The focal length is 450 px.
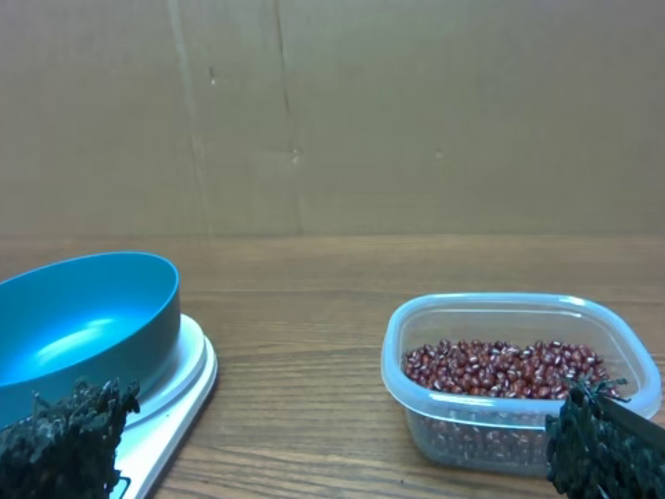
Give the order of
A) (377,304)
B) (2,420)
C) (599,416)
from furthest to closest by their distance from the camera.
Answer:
(377,304) → (2,420) → (599,416)

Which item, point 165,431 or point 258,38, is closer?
point 165,431

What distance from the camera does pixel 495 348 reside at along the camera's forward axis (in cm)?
32.5

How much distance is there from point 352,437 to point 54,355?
25.0 centimetres

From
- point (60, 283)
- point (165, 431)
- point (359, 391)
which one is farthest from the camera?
point (60, 283)

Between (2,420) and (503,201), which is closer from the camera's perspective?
(2,420)

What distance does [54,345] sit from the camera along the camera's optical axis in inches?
14.81

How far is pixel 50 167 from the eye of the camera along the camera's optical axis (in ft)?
2.263

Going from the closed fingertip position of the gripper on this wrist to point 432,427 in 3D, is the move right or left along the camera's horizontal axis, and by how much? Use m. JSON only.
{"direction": "right", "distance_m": 0.057}

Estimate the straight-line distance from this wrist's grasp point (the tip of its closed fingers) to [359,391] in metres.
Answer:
0.277

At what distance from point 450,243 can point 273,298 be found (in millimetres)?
245

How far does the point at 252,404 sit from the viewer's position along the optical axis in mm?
359

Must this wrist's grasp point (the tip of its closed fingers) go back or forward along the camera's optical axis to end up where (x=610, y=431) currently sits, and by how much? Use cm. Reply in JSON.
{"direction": "back", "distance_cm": 1.7}

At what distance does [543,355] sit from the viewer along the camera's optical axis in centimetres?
31.7

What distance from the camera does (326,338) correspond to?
1.396 feet

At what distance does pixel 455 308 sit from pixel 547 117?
328 mm

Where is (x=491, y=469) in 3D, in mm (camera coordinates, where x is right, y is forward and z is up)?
(99, 276, -136)

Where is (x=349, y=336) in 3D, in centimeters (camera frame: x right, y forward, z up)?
(1.7, 42.6, -8.2)

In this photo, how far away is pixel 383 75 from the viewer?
0.549 meters

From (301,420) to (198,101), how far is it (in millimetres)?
450

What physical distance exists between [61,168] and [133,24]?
25.1 centimetres

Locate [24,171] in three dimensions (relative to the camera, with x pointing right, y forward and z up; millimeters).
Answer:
(-476, 702, 121)

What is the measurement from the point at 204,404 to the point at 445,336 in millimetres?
199

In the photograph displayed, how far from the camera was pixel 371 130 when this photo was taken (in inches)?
22.75

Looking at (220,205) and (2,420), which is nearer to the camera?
(2,420)

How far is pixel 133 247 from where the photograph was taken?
26.49 inches

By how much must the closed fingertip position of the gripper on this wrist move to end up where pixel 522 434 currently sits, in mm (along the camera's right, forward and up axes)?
(103, 151, -68)
